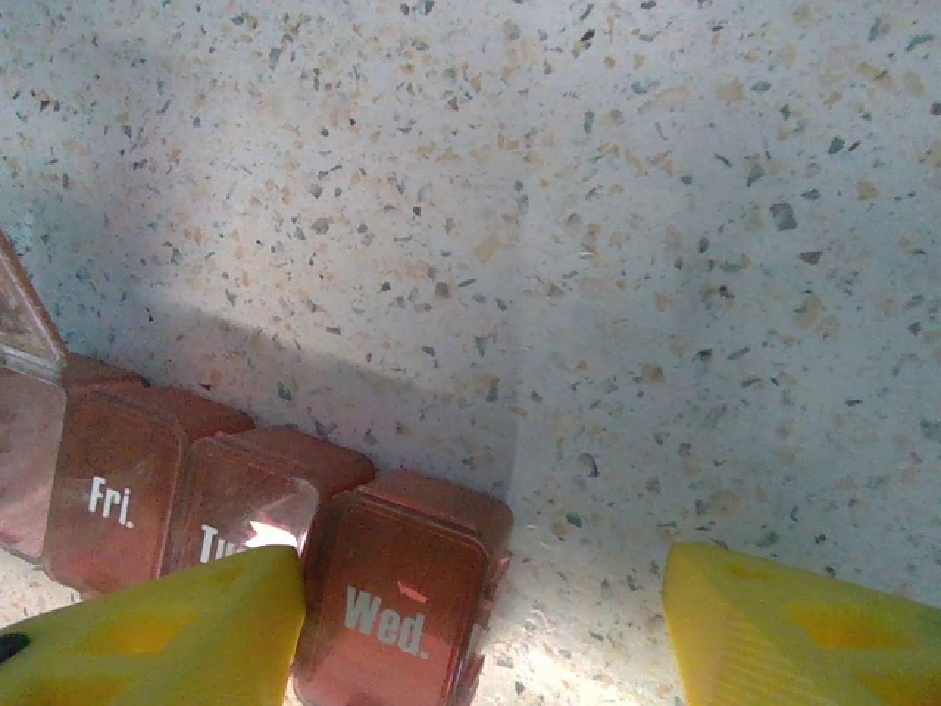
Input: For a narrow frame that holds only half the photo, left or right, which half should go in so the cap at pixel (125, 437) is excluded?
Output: Right
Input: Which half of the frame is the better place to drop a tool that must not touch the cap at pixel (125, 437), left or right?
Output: Right
